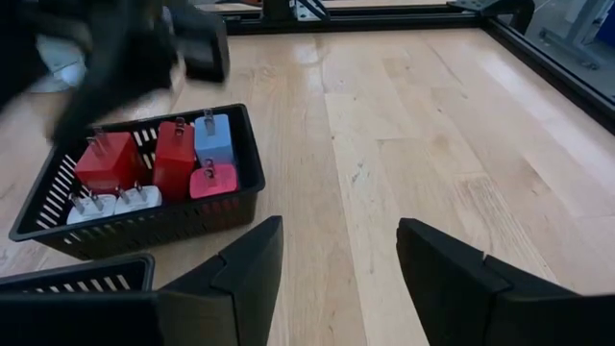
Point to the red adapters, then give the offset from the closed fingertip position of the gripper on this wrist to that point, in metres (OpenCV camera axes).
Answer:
[110, 160], offset (-0.155, -0.028, 0.115)

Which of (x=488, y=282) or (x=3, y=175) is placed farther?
(x=3, y=175)

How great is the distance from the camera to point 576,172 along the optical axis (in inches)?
11.38

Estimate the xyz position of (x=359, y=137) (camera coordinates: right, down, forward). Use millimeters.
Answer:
(53, -38, 330)

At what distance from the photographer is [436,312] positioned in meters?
0.079

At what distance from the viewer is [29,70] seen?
7.53 inches

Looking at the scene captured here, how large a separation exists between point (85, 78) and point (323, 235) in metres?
0.182

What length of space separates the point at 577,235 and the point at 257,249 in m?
0.275

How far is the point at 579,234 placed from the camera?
0.239 meters

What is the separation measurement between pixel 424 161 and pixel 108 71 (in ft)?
0.861

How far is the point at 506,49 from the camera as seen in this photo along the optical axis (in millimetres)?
491

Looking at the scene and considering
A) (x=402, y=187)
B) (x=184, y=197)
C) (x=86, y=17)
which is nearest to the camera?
(x=86, y=17)

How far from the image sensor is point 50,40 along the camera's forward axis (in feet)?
0.650

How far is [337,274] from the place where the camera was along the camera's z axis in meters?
0.218

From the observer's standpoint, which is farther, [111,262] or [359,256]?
[359,256]

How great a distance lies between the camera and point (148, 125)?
10.30 inches

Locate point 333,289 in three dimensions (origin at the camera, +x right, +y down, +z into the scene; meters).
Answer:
(0.016, 0.078, 0.210)

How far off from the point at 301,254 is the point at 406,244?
14.4 cm
